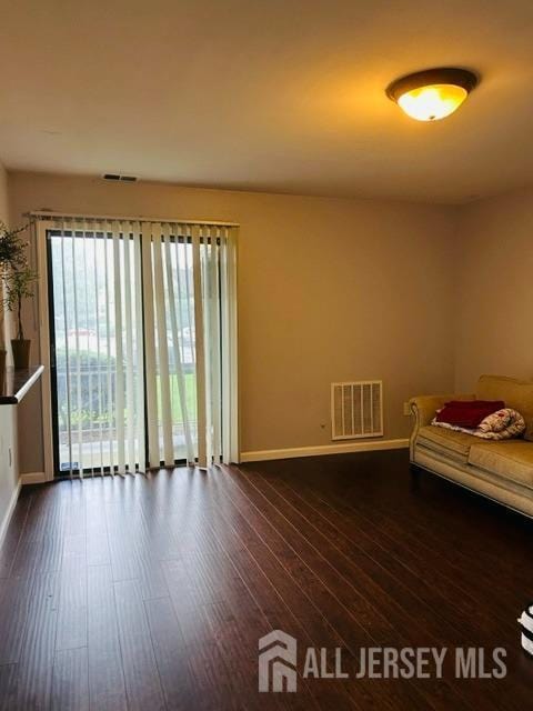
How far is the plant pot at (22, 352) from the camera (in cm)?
383.6
